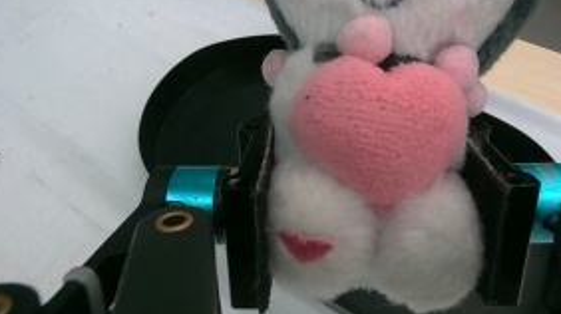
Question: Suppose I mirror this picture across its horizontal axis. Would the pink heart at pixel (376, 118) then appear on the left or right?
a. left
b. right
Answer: b.

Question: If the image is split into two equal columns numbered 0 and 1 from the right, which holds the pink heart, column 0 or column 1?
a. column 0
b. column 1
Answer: a.

